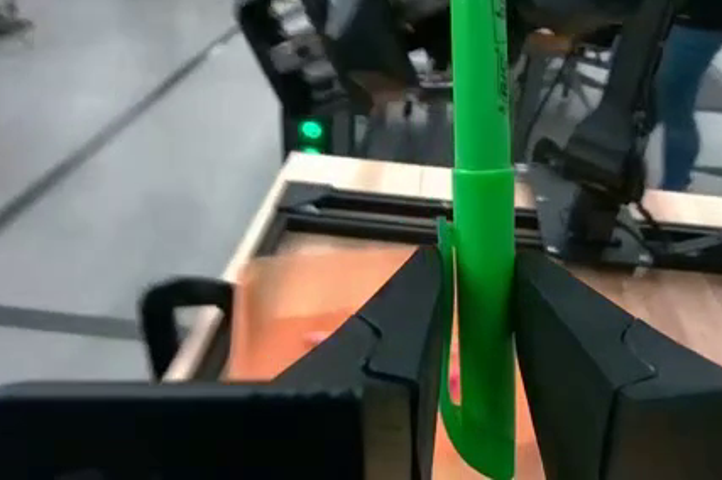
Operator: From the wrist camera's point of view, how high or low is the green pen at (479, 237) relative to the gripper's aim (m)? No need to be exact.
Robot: Approximately 0.01 m up.
